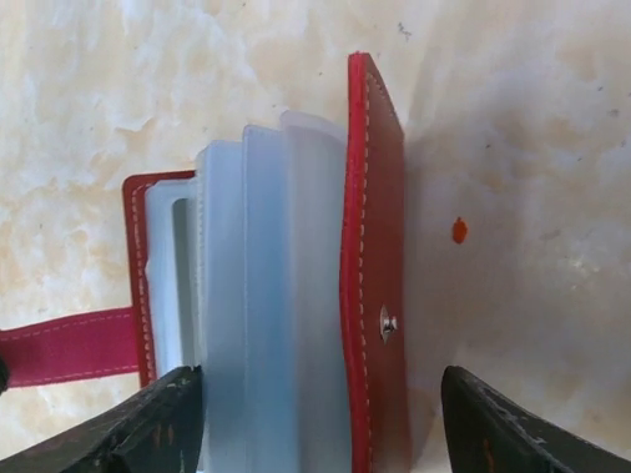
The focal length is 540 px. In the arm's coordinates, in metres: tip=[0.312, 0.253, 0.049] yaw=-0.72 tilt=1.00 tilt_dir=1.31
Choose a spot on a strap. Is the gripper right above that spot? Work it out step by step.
Strap: at (75, 348)
Spot straight below the gripper: (320, 377)
Error right in the picture ≈ -0.070 m
Error up in the picture ≈ 0.006 m
Picture right, in the arm's axes = (cos(yaw), sin(yaw)) = (cos(-0.72), sin(-0.72)) = (0.752, -0.659)
Picture up, in the arm's axes = (-sin(yaw), cos(yaw)) = (0.659, 0.752)
Move = error right · picture right + error up · picture up = -0.070 · (0.752, -0.659) + 0.006 · (0.659, 0.752) = (-0.049, 0.051) m
Goal = tip + move = (0.312, 0.253) + (-0.049, 0.051) = (0.263, 0.304) m
Length of the move = √((-0.049)² + 0.051²) = 0.071 m
Lined up (within 0.02 m)? 0.071 ≥ 0.02, so no
